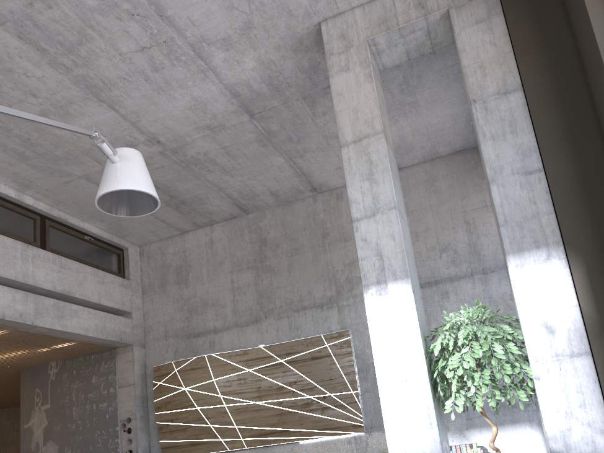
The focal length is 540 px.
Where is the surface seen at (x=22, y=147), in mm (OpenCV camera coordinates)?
(-3371, -939, 6756)

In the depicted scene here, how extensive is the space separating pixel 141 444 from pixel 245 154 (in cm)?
489

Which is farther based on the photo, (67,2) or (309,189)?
(309,189)

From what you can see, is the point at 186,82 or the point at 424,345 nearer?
the point at 424,345

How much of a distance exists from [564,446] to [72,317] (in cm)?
671

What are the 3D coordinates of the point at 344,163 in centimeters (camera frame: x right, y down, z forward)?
(38, -54, 498)

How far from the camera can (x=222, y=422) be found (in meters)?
8.02

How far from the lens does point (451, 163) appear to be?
8.25 meters

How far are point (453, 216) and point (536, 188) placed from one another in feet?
12.2

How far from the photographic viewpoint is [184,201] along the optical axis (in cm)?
858

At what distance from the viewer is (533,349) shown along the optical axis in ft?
12.8

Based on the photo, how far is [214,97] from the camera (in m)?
6.40

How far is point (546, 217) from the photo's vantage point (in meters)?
4.18

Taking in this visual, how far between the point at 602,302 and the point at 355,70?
9.55ft

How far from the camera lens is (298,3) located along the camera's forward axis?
5339 mm

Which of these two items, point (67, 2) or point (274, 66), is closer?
point (67, 2)

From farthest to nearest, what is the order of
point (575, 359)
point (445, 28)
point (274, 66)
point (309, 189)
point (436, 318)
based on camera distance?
point (309, 189) > point (436, 318) > point (274, 66) > point (445, 28) > point (575, 359)

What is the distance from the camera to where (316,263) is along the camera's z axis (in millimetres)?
8524

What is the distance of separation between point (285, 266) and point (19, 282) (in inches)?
151

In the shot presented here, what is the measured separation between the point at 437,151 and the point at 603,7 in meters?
4.16

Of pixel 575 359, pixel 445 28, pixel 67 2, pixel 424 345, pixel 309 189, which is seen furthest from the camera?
pixel 309 189

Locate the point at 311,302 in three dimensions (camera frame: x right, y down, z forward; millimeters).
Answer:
(144, 1177, 8346)

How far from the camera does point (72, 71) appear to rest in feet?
18.8
